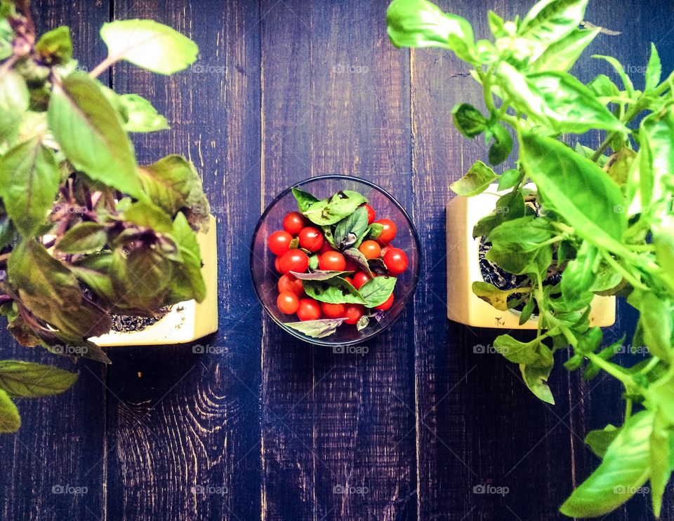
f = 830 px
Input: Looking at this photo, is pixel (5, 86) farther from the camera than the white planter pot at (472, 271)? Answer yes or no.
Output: No
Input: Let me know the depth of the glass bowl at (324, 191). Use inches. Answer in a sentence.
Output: In this image, the depth of the glass bowl at (324, 191) is roughly 27.9 inches.
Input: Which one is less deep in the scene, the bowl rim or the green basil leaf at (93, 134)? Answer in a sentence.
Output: The nearer to the camera, of the bowl rim and the green basil leaf at (93, 134), is the green basil leaf.
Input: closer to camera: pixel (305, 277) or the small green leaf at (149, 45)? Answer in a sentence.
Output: Of pixel (305, 277) and the small green leaf at (149, 45), the lower depth value goes to the small green leaf at (149, 45).
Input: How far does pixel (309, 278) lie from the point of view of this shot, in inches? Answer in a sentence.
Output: The camera sees pixel (309, 278) at a depth of 25.6 inches.
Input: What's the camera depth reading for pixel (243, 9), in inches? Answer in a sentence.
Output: The distance from the camera to pixel (243, 9) comes out to 29.0 inches.
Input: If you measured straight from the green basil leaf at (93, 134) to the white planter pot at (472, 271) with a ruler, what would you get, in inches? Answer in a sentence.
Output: distance from the green basil leaf at (93, 134) to the white planter pot at (472, 271) is roughly 12.8 inches
